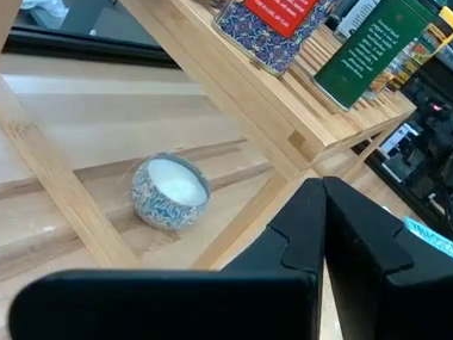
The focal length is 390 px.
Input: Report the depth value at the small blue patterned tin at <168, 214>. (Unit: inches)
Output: 11.5 in
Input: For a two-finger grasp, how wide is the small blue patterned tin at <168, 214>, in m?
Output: 0.063 m
